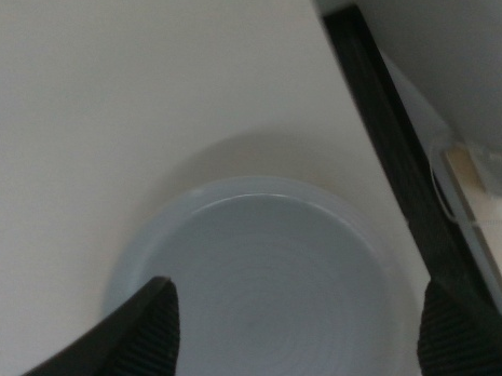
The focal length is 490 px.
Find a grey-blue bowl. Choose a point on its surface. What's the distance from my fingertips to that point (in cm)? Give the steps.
Where the fingertips would meet: at (300, 310), depth ≈ 11.9 cm
Grey-blue bowl: at (263, 269), depth ≈ 29.3 cm
Ahead = object depth − fingertip depth = 29.3 − 11.9 = 17.4 cm
Right of the fingertips ≈ -1.2 cm
Down from the fingertips ≈ 2.2 cm
Straight-line distance = √(ahead² + right² + down²) = √(17.4² + (-1.2)² + 2.2²) = 17.6 cm
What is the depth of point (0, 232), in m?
0.314
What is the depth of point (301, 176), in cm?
29.3
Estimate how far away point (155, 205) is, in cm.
30.4
